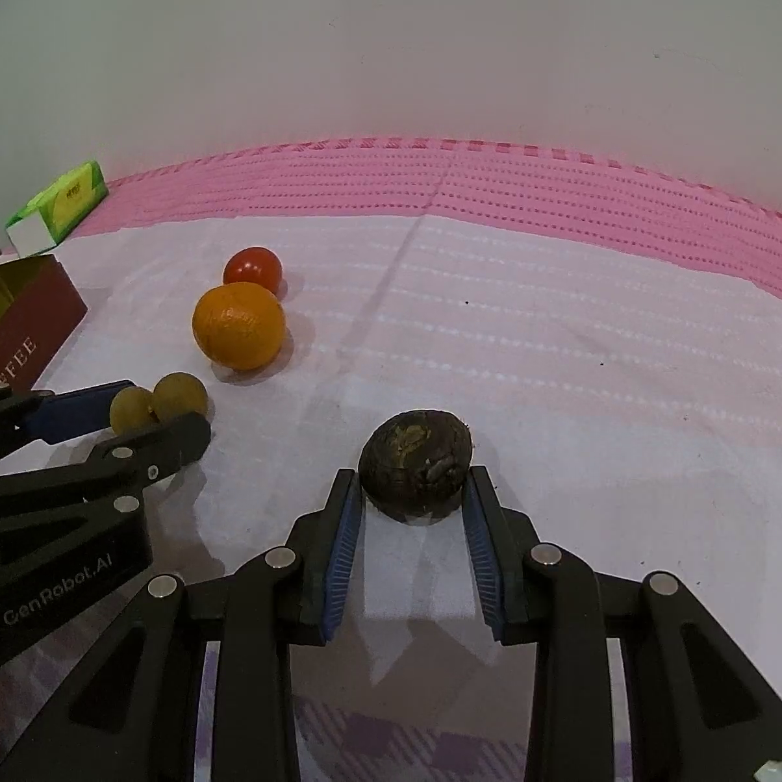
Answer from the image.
Input: To increase the gap between the small orange at pixel [238, 320] and the dark brown wrinkled fruit at pixel [414, 464] by moving only the small orange at pixel [238, 320], do I sweep it right or left in the image?
Output: Left.
Input: If the image were mirrored left-to-right, which side would the small orange at pixel [238, 320] be on relative to the dark brown wrinkled fruit at pixel [414, 464], right or left?
Output: Right.
